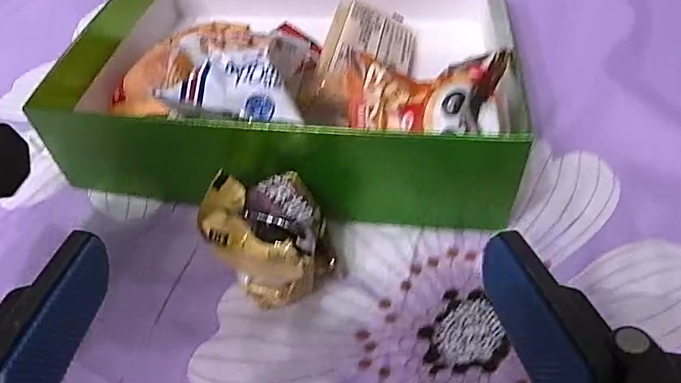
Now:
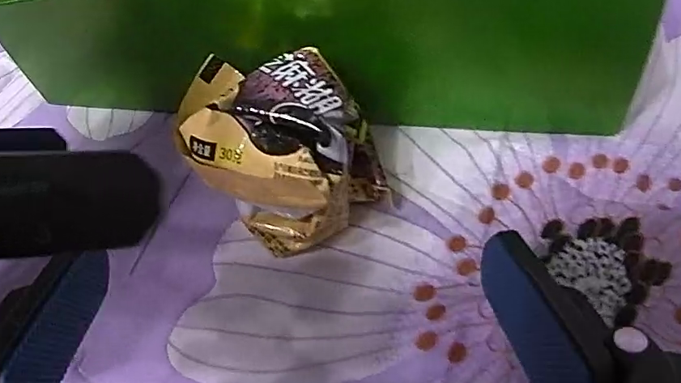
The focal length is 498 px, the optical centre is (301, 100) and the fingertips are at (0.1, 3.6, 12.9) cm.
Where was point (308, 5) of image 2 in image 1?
[289, 144]
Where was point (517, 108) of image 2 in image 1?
[432, 210]
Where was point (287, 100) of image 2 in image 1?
[278, 211]
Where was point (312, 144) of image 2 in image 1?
[293, 238]
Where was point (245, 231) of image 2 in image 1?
[242, 292]
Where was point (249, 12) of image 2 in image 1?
[246, 141]
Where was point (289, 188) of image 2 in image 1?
[276, 266]
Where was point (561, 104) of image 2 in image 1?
[463, 209]
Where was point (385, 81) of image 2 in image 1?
[339, 192]
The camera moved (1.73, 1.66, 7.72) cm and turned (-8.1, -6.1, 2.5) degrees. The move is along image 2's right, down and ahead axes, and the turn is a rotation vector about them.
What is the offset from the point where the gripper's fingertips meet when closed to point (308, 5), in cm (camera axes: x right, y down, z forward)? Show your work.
Same point in image 1: (289, 144)
Lens distortion: small
With the camera's turn undone = (289, 144) rotated by (8.1, 6.1, -2.5) degrees = (343, 73)
Disparity in y = 73 - 5 = 68 px
Pixels from centre = 73 - 100 = -27 px
Depth = (focal length × move down - pixels from centre × move ahead) / disparity = (498 × 1.66 - (-27) × 7.72) / 68 = (826.68 - (-208.44)) / 68 = 1035.12 / 68 = 15.2 cm
Right of the camera = (x - centre x) × depth / focal length = (308 - 301) × 15.2 / 498 = 0.2 cm
Down from the camera = (y - centre y) × depth / focal length = (5 - 100) × 15.2 / 498 = -2.9 cm
From the fingertips = (right, down, depth) - fingertips = (0.2, -2.9, 15.2) - (0.1, 3.6, 12.9) = (0.1, -6.5, 2.3) cm
Between the fingers? no
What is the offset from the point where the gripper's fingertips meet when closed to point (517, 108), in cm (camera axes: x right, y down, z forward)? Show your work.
Same point in image 1: (432, 210)
Lens distortion: too large to triangulate
Depth ≈ 15.7 cm
Right of the camera ≈ 7.3 cm
Down from the camera ≈ 0.3 cm
From the fingertips = (right, down, depth) - fingertips = (7.3, 0.3, 15.7) - (0.1, 3.6, 12.9) = (7.2, -3.3, 2.8) cm
Between the fingers? no
